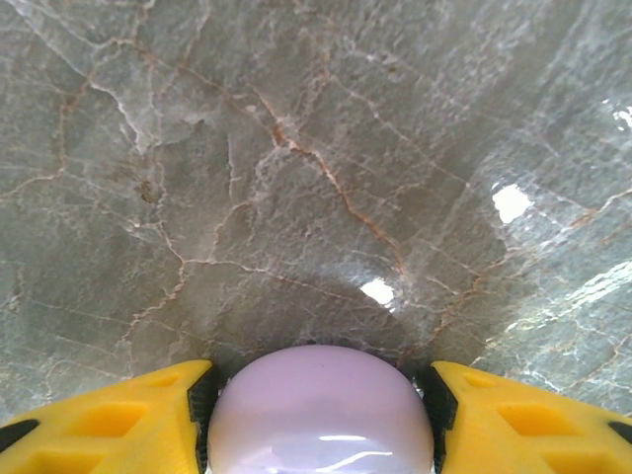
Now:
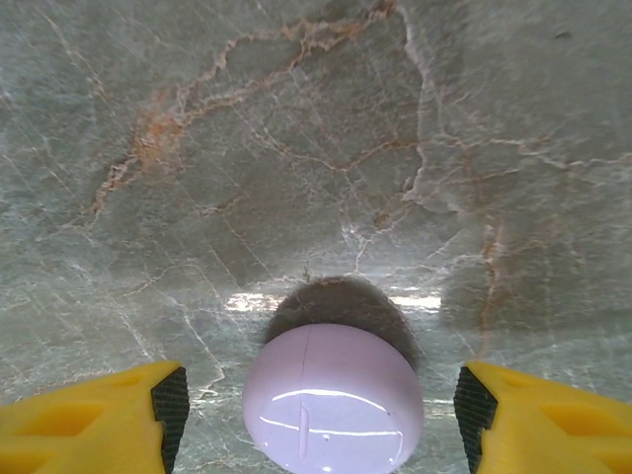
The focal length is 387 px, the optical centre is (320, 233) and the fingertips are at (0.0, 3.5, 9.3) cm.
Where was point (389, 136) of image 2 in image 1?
[57, 98]
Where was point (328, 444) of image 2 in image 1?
out of view
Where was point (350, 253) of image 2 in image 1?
[159, 248]
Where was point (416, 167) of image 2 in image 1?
[114, 108]
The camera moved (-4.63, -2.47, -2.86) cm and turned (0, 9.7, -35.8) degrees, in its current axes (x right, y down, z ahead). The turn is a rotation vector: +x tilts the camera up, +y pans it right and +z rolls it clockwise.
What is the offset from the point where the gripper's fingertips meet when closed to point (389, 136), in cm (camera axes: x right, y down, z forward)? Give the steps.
Same point in image 1: (57, 98)
Lens distortion: small
Without the rotation = (57, 98) rotated by (0, -9.7, 35.8) degrees = (106, -82)
Shift in x = 106 - 389 = -283 px
Pixels from centre = 106 - 320 = -214 px
Depth = (focal length × move right - pixels from centre × move ahead) / shift = (387 × (-4.63) - (-214) × (-2.86)) / (-283) = (-1791.81 - 612.04) / (-283) = -2403.85 / (-283) = 8.5 cm
Right of the camera = (x - centre x) × depth / focal length = (389 - 320) × 8.5 / 387 = 1.5 cm
Down from the camera = (y - centre y) × depth / focal length = (136 - 233) × 8.5 / 387 = -2.1 cm
Offset = (right, down, depth) - fingertips = (1.5, -2.1, 8.5) - (0.0, 3.5, 9.3) = (1.5, -5.6, -0.8) cm
Would the fingertips close on that exact spot? no
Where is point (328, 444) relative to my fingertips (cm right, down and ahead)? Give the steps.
Same point in image 1: out of view, so can't triangulate
Depth ≈ 9.4 cm
Right of the camera = (x - centre x) × depth / focal length = (328 - 320) × 9.4 / 387 = 0.2 cm
Down from the camera = (y - centre y) × depth / focal length = (444 - 233) × 9.4 / 387 = 5.1 cm
Offset = (right, down, depth) - fingertips = (0.2, 5.1, 9.4) - (0.0, 3.5, 9.3) = (0.2, 1.6, 0.1) cm
Would the fingertips close on that exact spot? maybe
